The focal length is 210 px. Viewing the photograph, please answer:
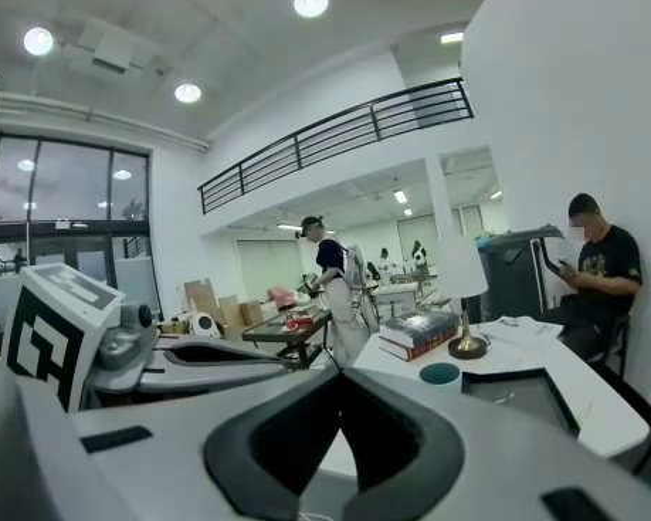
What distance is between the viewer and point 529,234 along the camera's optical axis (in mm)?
1104

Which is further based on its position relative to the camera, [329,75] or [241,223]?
[241,223]

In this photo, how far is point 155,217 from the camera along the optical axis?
4100 millimetres

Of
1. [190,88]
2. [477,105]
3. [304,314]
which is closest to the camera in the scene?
[304,314]

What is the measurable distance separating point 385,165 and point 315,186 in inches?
47.63

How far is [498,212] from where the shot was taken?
537.7 centimetres

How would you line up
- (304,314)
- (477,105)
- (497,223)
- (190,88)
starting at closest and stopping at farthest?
(304,314), (477,105), (190,88), (497,223)

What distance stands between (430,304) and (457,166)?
253.9 centimetres

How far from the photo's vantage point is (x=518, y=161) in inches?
63.18

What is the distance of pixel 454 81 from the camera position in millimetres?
2424

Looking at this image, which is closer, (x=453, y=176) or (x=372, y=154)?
(x=372, y=154)

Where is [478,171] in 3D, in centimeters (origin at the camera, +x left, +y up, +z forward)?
(-286.5, 171.5, 333.7)

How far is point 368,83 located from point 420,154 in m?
1.765

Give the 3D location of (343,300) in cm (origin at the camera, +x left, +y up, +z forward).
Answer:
(-16.1, -34.8, 185.0)

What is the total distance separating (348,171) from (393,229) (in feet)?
10.882

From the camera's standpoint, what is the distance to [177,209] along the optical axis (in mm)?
4589

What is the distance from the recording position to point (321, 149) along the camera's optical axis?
3547 mm

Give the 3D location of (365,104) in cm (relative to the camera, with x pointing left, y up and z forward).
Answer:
(-63.7, 262.1, 311.1)

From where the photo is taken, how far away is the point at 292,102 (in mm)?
3799

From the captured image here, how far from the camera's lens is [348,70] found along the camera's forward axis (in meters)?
3.256

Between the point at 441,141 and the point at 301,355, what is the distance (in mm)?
3169

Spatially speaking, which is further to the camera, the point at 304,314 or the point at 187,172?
the point at 187,172

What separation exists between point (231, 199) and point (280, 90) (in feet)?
8.493
